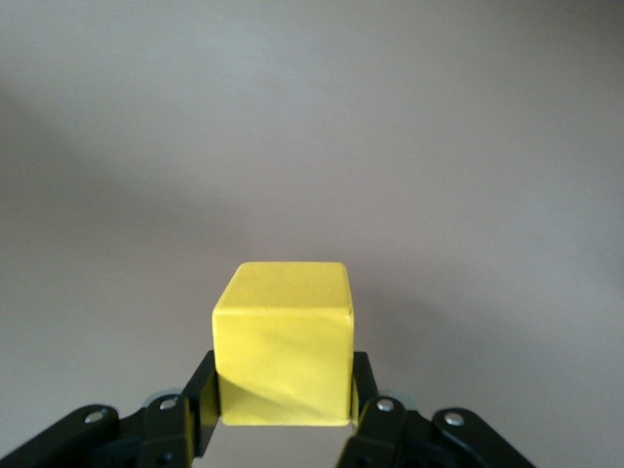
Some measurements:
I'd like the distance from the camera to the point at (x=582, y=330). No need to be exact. Its depth is about 31 cm.
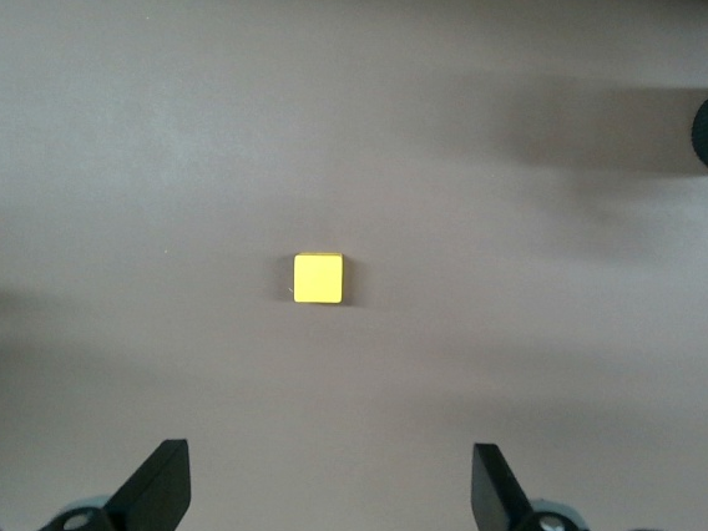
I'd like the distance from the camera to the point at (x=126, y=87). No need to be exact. Its depth is about 54 cm.
